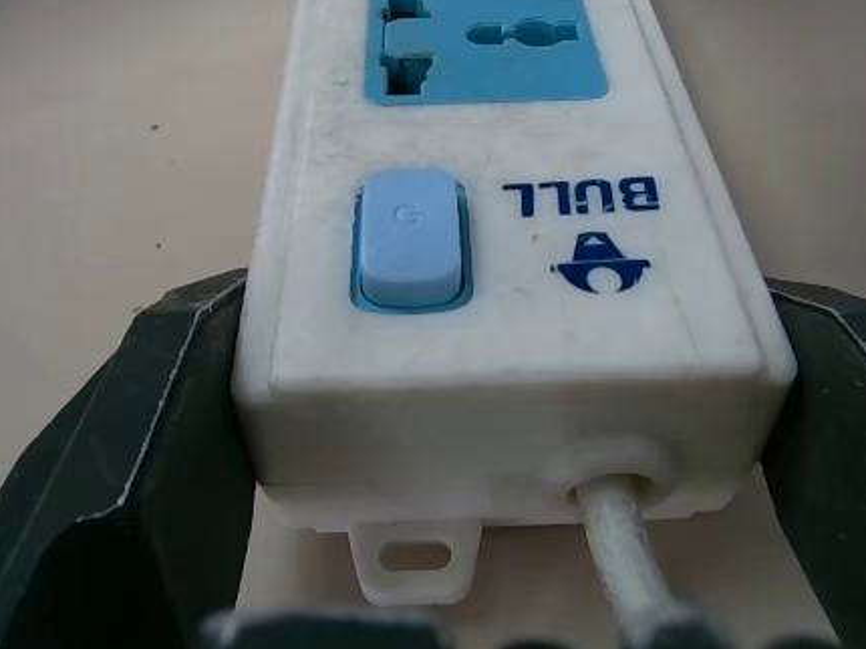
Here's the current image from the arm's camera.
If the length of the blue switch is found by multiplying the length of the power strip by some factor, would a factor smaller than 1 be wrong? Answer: no
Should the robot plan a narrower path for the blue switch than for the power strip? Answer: yes
